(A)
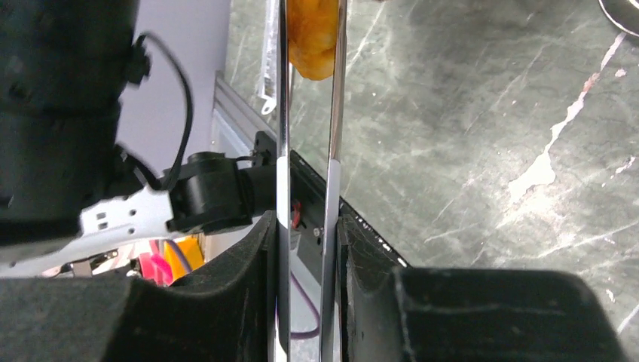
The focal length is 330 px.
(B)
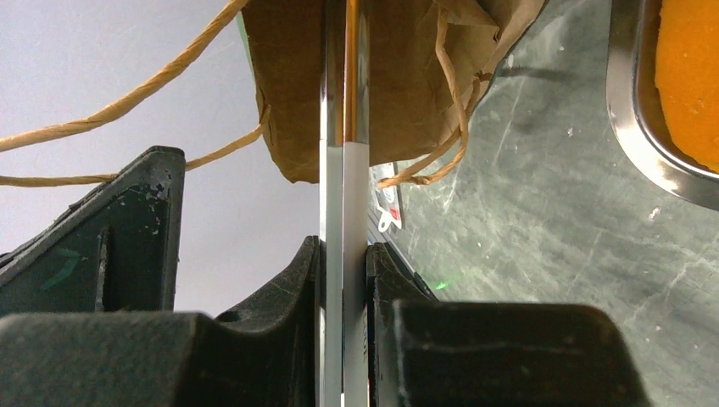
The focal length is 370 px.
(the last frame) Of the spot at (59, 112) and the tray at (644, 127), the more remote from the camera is the spot at (59, 112).
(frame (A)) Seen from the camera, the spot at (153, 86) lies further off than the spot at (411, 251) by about 10.1 in.
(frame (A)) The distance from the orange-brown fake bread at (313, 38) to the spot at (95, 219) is 11.2 in.
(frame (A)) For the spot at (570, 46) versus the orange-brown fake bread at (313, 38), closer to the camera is the orange-brown fake bread at (313, 38).
